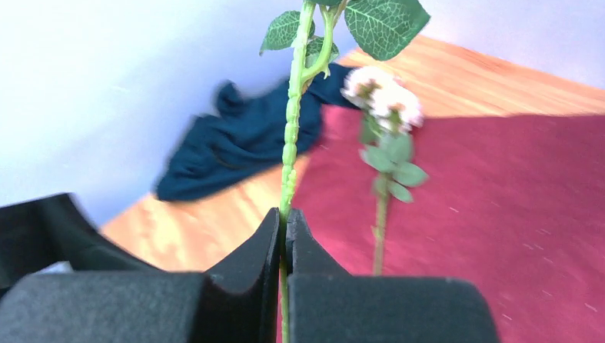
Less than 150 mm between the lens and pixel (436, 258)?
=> no
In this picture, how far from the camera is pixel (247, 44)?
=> roughly 599 mm
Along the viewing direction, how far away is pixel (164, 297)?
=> roughly 32 mm
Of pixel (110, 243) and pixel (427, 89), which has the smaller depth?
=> pixel (110, 243)
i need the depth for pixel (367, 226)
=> roughly 415 mm
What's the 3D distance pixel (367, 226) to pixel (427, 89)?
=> roughly 266 mm
